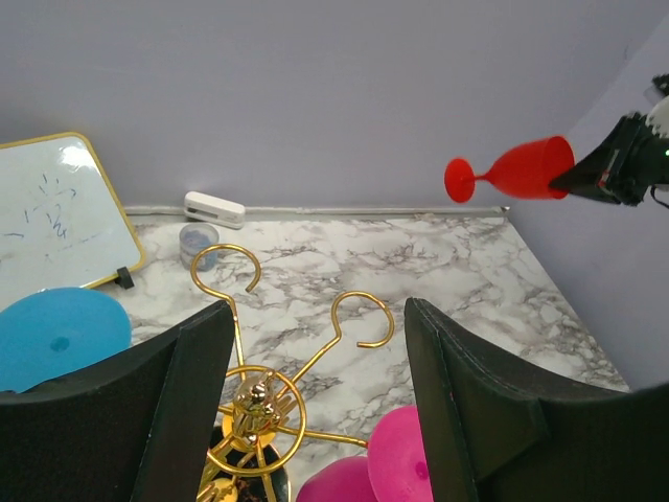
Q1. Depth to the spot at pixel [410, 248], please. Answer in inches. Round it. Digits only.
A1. 33

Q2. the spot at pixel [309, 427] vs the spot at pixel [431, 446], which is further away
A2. spot at pixel [309, 427]

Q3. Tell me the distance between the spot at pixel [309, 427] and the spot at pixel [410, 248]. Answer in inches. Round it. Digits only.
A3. 17

